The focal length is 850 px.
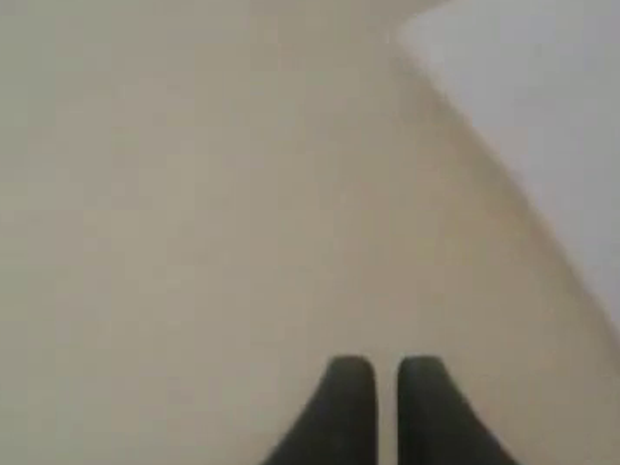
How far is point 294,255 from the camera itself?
0.816 ft

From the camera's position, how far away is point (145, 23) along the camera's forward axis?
273 mm

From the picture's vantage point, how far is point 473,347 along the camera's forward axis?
23.6 cm

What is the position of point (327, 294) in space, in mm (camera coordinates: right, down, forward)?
(5, 18, 245)

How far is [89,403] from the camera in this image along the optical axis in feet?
0.805

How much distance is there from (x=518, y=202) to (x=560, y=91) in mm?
37

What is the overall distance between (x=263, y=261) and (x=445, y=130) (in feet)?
0.218

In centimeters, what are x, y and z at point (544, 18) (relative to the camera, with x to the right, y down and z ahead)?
(7.2, -6.6, 25.9)

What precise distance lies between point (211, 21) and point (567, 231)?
12.6cm

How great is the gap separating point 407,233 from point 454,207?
0.016 meters

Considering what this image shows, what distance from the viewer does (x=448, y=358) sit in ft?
0.774

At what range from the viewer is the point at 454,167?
25.0 centimetres

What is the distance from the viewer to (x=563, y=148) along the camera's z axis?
248mm

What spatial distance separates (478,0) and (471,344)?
10.7 centimetres

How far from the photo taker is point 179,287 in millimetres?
251

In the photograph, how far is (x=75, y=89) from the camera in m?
0.271

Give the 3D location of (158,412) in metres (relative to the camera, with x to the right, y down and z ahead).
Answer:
(-0.042, 0.050, 0.243)

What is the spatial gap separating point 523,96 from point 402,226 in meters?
0.054
